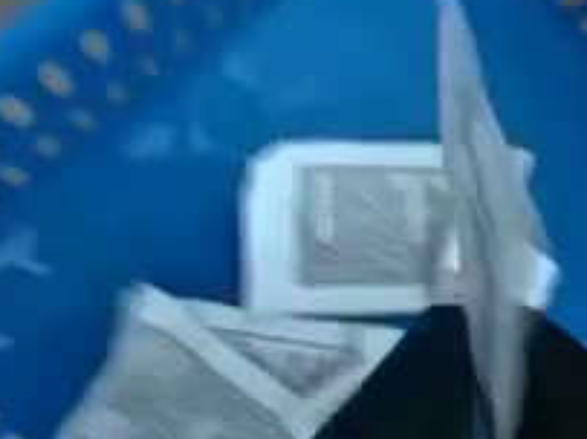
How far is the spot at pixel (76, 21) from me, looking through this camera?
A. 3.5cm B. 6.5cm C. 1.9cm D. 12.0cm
D.
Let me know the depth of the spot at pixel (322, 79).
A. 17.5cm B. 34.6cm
A.
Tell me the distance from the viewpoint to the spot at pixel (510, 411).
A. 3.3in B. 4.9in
A.
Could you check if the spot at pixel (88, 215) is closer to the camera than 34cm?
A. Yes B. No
A.
